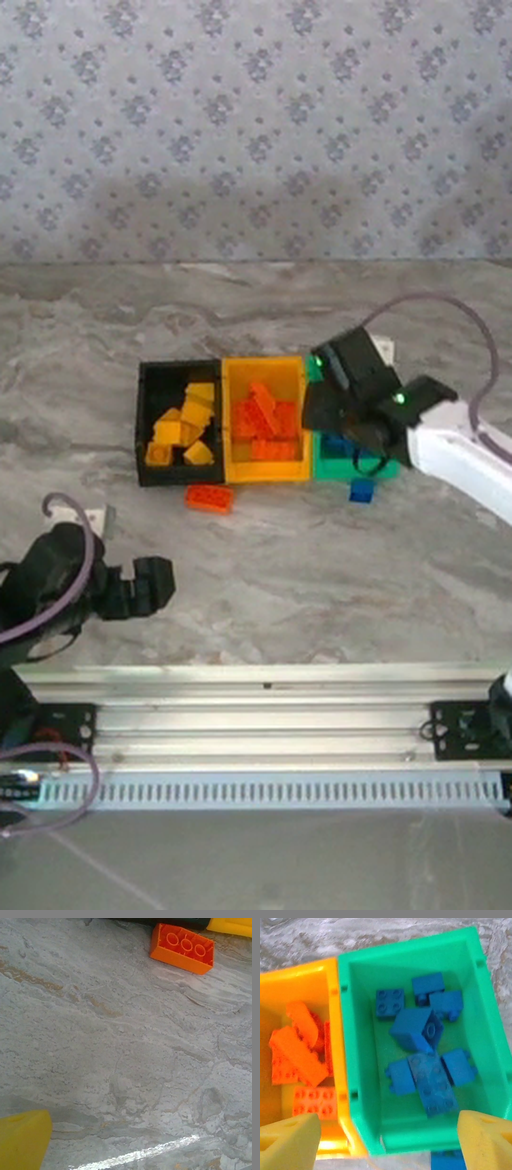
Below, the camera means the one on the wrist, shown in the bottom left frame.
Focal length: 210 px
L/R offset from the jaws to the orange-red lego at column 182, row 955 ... 3 cm right.
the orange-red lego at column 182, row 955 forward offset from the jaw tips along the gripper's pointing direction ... 15 cm.
